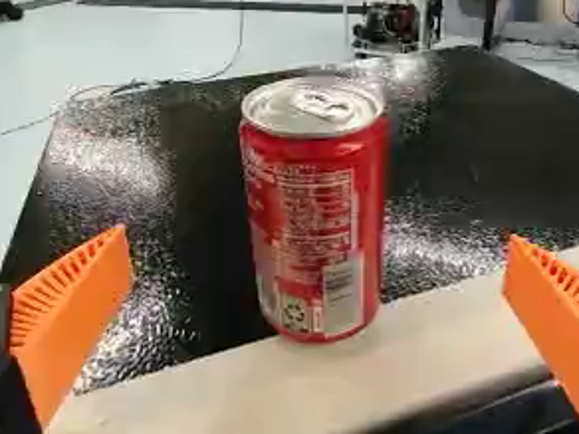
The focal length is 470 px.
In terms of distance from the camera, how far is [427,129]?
0.385 m

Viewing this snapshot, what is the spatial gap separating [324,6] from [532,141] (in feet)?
13.817

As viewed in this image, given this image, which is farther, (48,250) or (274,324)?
(48,250)

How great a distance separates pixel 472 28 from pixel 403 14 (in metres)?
0.862

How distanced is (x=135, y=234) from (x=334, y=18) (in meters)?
3.911

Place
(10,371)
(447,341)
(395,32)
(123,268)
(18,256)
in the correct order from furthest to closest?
(395,32) → (18,256) → (447,341) → (123,268) → (10,371)

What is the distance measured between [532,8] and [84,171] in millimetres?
3591

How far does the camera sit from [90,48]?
334.8 cm

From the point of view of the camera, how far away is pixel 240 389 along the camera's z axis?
207 millimetres

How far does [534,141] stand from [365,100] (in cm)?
24.4

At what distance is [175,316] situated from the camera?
0.251 meters

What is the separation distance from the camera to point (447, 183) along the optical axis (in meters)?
0.321

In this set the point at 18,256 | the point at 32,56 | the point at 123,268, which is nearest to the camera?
the point at 123,268

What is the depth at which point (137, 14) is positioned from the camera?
414.3 cm

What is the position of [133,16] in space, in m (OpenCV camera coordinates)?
(-1.371, -1.761, 4.080)

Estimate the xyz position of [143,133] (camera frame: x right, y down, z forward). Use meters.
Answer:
(-0.124, -0.072, 0.413)

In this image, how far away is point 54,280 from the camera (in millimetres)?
157

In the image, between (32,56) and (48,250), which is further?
(32,56)

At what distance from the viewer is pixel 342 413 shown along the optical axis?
19.5cm

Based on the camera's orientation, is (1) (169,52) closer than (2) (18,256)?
No

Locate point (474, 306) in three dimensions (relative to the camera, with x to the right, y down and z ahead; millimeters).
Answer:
(88, 42, 228)

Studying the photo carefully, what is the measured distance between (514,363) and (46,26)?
4.607 metres

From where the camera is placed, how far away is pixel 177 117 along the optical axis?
439 millimetres
